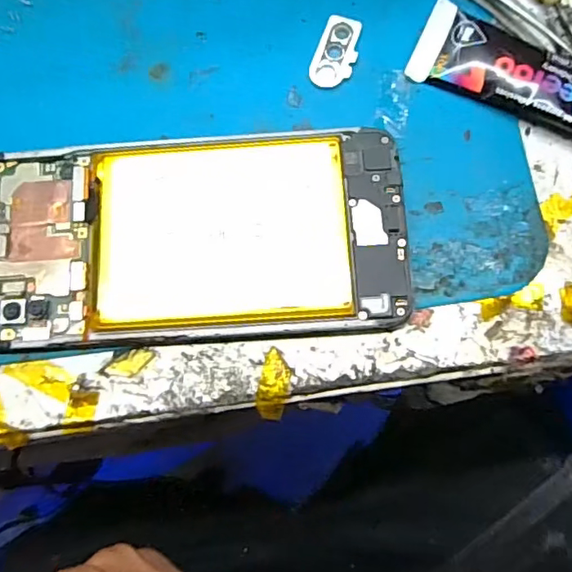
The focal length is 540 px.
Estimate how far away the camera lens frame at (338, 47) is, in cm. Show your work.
Opposite edges: (348, 18), (323, 88)
Actual span ≈ 2.9 cm
Apparent span = √((348 - 323)² + (88 - 18)²) = 74 px
Distance = focal length × actual span / apparent span = 540 × 2.9 / 74 = 21.2 cm
